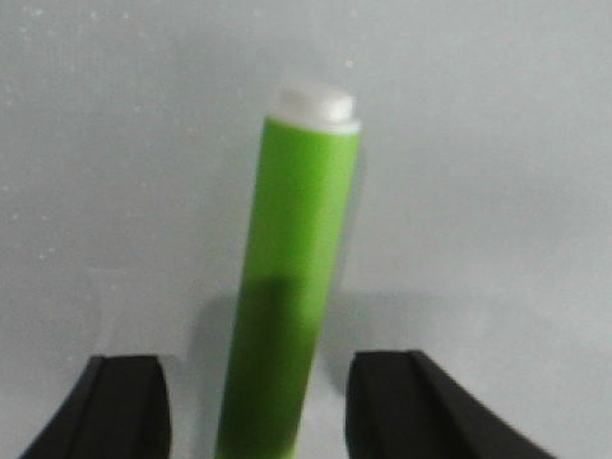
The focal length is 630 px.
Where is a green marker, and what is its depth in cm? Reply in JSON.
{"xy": [310, 144], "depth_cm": 9.4}
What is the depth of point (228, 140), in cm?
10.8
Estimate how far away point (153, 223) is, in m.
0.113
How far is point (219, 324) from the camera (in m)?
0.119
